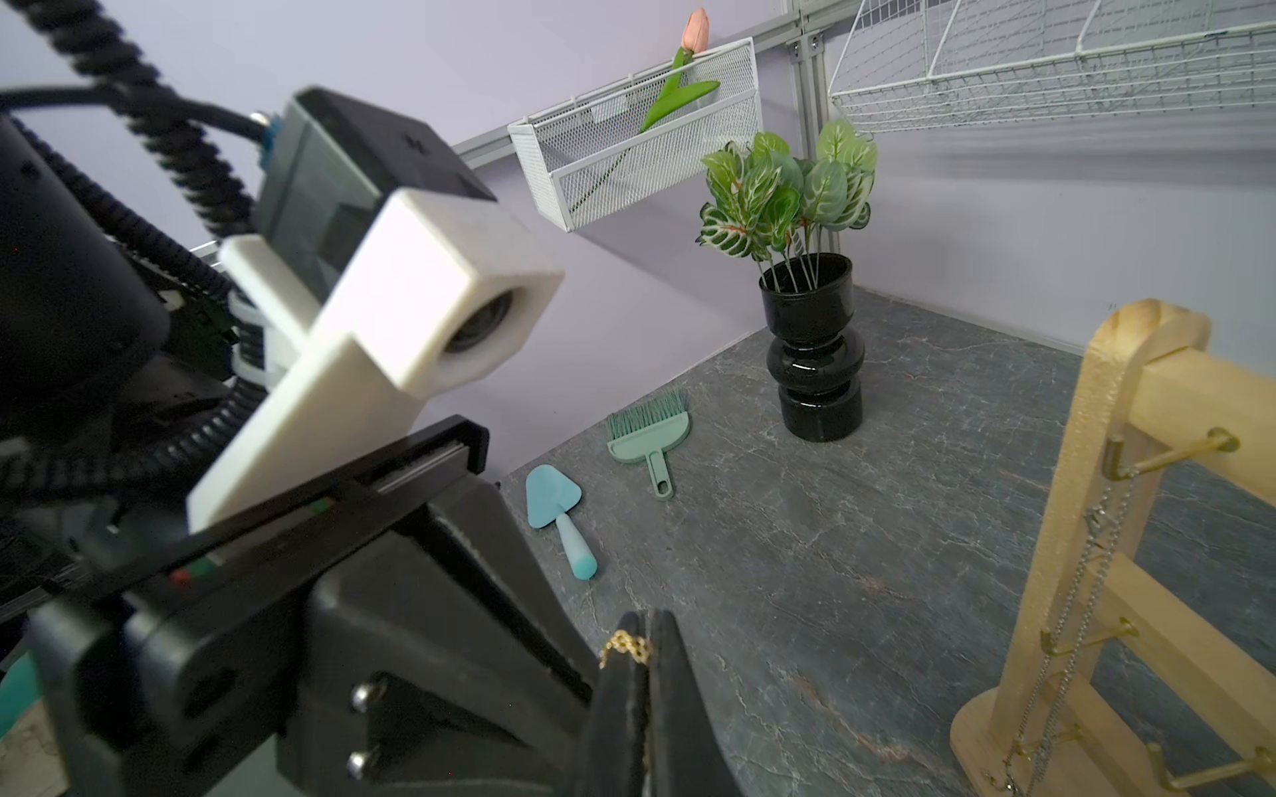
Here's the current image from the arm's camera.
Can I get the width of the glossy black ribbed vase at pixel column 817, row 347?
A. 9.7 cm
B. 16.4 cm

A.

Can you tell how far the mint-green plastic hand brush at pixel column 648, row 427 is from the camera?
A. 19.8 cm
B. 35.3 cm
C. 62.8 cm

C.

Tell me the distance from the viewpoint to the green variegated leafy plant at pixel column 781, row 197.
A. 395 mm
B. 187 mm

A.

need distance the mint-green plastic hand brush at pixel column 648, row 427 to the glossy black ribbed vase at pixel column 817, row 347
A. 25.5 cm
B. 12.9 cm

A.

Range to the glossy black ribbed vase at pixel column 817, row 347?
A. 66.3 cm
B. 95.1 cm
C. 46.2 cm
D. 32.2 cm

C.

